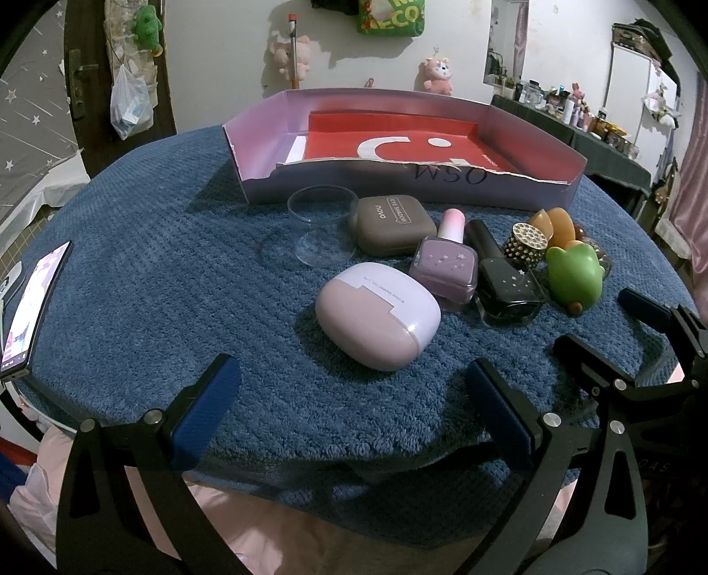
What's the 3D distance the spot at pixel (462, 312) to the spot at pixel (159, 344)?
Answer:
roughly 162 millimetres
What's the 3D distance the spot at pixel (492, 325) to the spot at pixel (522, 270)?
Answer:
roughly 37 millimetres
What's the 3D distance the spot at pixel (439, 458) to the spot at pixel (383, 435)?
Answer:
roughly 28 millimetres
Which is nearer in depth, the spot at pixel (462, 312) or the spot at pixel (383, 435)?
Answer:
the spot at pixel (383, 435)
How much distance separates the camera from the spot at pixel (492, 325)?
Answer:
roughly 129 millimetres
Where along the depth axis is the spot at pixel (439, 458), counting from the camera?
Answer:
roughly 93 millimetres
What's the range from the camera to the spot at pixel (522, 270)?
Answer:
roughly 132 millimetres
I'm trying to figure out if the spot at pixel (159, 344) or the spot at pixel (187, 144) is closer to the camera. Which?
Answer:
the spot at pixel (159, 344)
